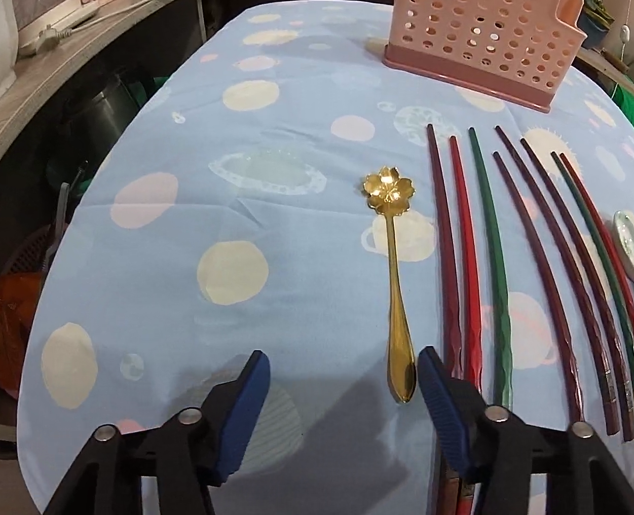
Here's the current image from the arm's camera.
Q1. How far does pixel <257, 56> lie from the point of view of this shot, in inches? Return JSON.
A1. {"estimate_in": 10.3}

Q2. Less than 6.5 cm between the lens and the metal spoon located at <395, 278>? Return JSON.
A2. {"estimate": false}

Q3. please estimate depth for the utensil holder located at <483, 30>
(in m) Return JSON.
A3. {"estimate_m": 0.187}

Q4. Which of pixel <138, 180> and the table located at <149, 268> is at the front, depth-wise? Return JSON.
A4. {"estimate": "table located at <149, 268>"}

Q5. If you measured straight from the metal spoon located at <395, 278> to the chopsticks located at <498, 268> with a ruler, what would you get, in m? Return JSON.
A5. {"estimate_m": 0.059}

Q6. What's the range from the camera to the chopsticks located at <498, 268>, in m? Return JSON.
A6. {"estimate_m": 0.145}

